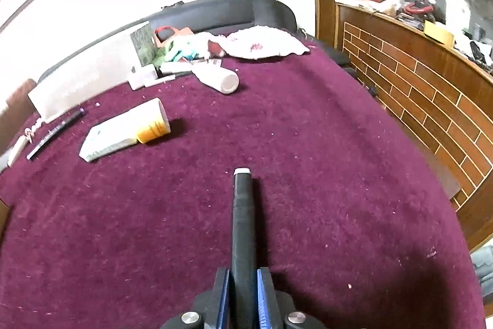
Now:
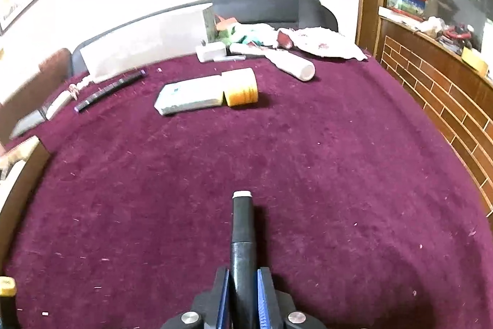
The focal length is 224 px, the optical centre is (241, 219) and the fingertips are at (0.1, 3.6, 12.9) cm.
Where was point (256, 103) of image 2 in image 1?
[169, 134]
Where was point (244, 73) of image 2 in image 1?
[150, 105]
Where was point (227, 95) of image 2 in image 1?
[136, 133]
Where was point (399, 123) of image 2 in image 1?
[337, 124]
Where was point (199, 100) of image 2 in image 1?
[116, 142]
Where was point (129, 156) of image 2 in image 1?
[63, 210]
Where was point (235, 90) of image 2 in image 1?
[142, 127]
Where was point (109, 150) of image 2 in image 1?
[50, 204]
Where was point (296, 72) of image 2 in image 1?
[217, 85]
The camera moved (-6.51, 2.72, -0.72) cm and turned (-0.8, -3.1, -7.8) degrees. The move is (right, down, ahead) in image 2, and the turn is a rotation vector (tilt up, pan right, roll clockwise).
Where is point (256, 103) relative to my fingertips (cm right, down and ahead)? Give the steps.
Match in image 1: (169, 134)
Lens distortion: too large to triangulate
Depth by eye ~ 22.4 cm
Right of the camera ~ 1.7 cm
Down from the camera ~ -12.8 cm
From the fingertips = (right, down, depth) - fingertips = (1.7, -12.8, 22.4) - (0.1, 3.6, 12.9) = (1.6, -16.4, 9.5) cm
Between the fingers? no
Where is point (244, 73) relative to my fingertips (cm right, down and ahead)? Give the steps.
Match in image 1: (150, 105)
Lens distortion: too large to triangulate
Depth by eye ~ 19.6 cm
Right of the camera ~ 0.3 cm
Down from the camera ~ -15.1 cm
From the fingertips = (right, down, depth) - fingertips = (0.3, -15.1, 19.6) - (0.1, 3.6, 12.9) = (0.2, -18.7, 6.7) cm
Between the fingers? no
